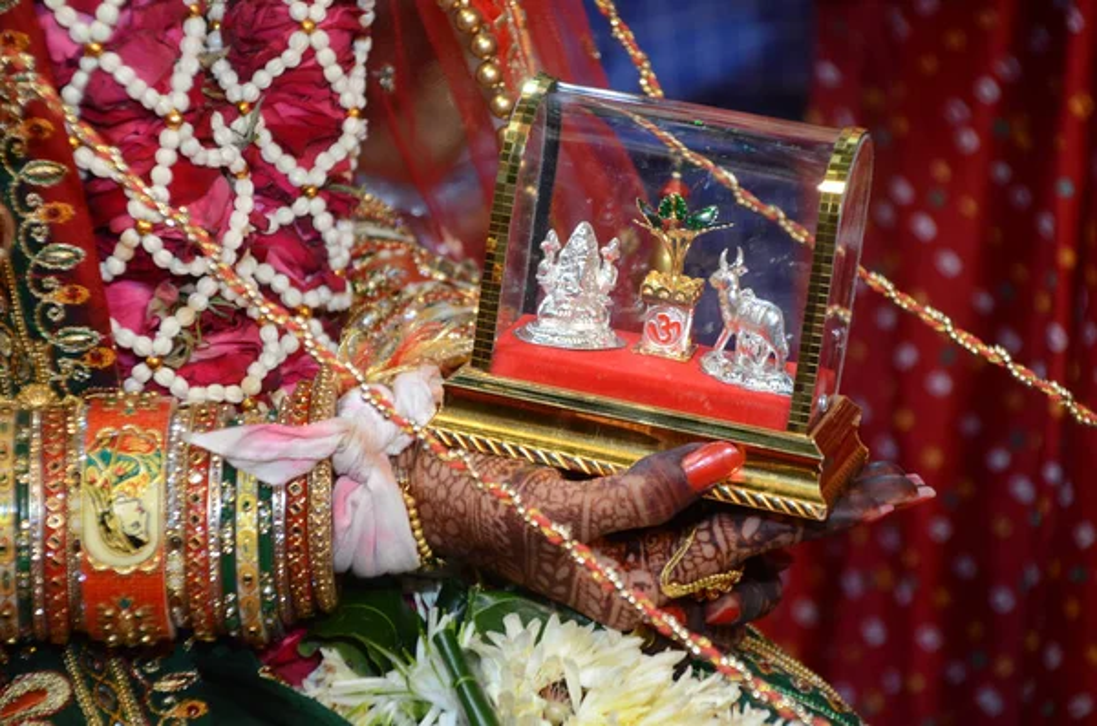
Width of the silver cow figurine please.
[A] 0.092 m
[B] 0.025 m
[C] 0.060 m
[D] 0.039 m
B
Camera distance of the golden tree ornament?
[A] 1.003 m
[B] 0.501 m
[C] 0.250 m
B
Is the breadth of the glass display case smaller than 0.07 m?
[A] No
[B] Yes
A
Need to know how long the golden tree ornament is before moving on.
[A] 0.103 m
[B] 0.471 m
[C] 0.048 m
[D] 0.220 m
C
